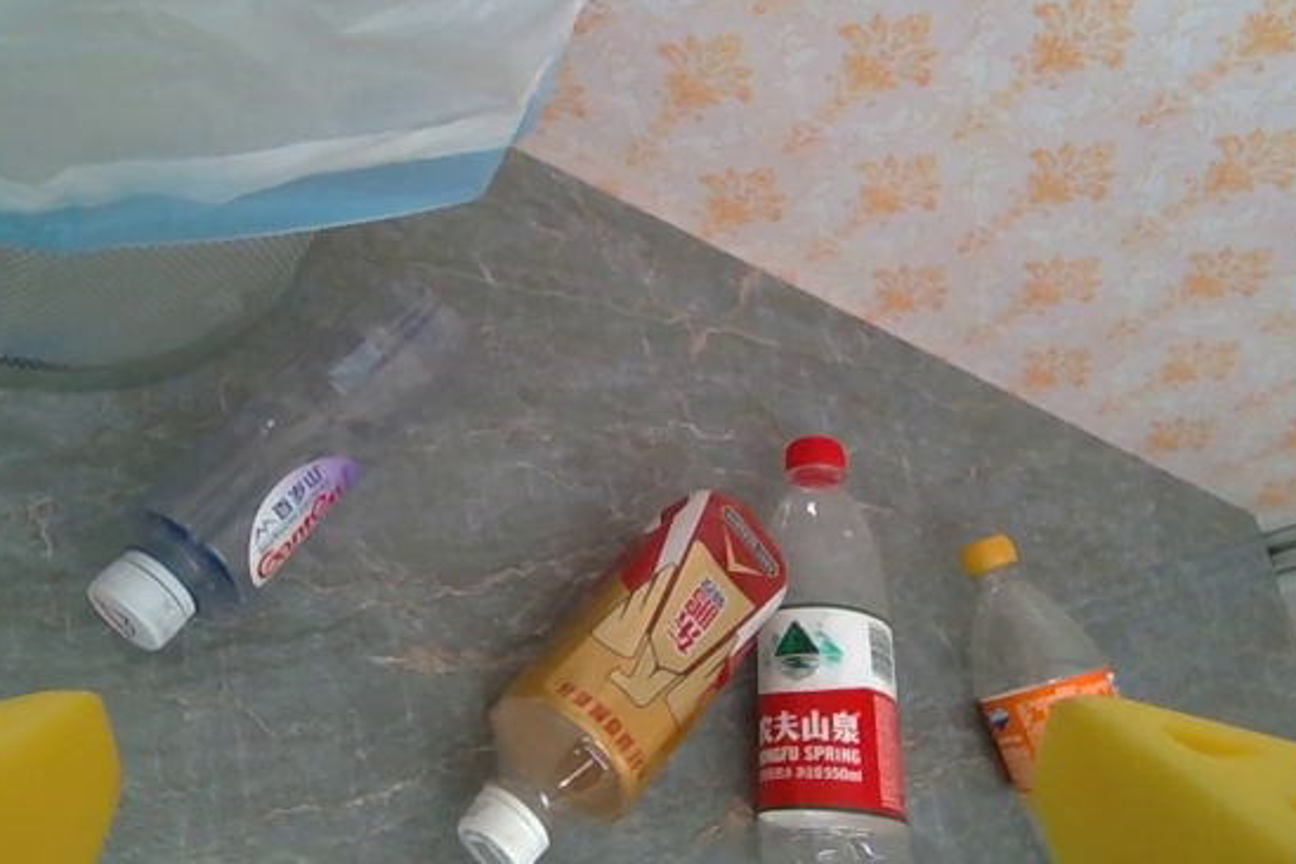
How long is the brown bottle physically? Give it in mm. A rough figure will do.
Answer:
About 182 millimetres.
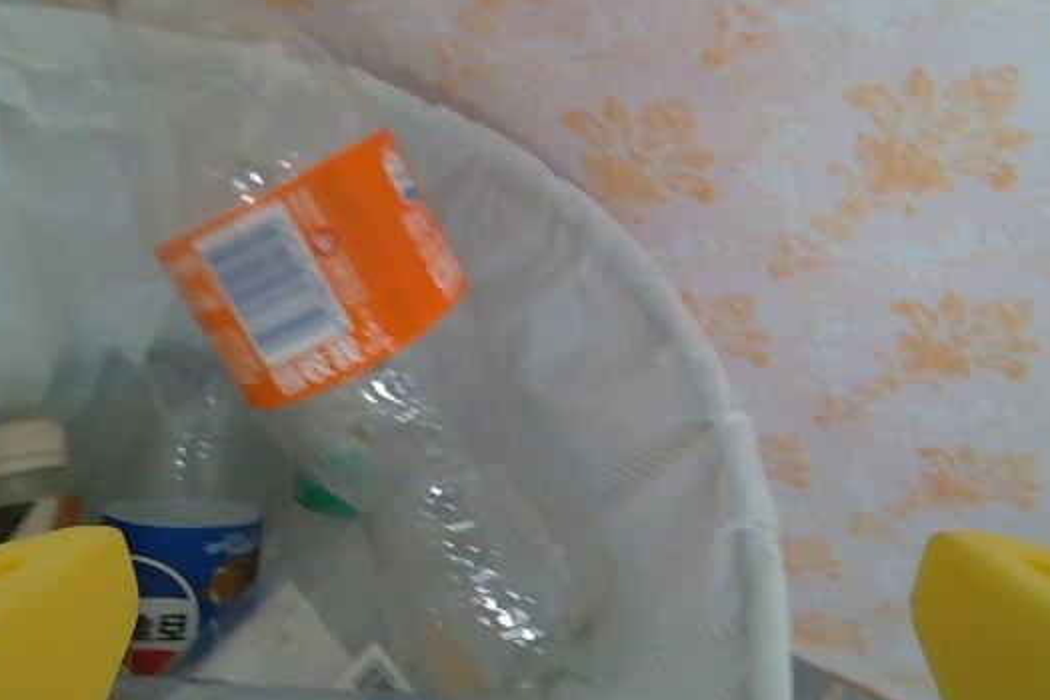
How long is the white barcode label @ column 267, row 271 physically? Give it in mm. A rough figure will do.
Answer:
About 35 millimetres.
